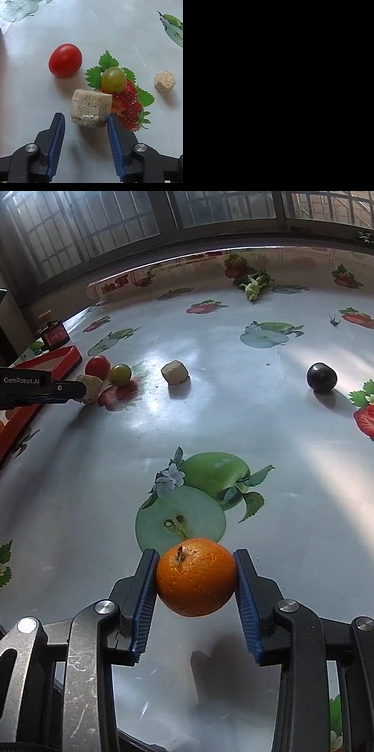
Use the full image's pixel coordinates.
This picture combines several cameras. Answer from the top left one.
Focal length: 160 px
The red tomato located at (x=65, y=60) — how wide is it in reality (cm)? Return JSON.
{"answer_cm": 3.5}

The beige cork-like chunk located at (x=91, y=111) — how wide is it in reality (cm)? Return JSON.
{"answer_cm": 3.1}

